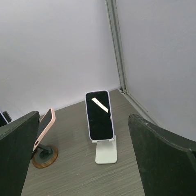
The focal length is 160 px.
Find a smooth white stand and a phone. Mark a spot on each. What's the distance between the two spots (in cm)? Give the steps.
Smooth white stand: at (106, 154), depth ≈ 49.2 cm
Phone: at (99, 115), depth ≈ 47.6 cm
Offset across the image ≈ 12.5 cm
Depth offset = 49.2 - 47.6 = 1.6 cm
Total distance = √(offset across the image² + depth offset²) = √(12.5² + 1.6²) = 12.6 cm
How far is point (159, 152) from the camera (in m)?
0.086
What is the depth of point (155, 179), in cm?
9.1
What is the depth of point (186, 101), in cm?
40.0
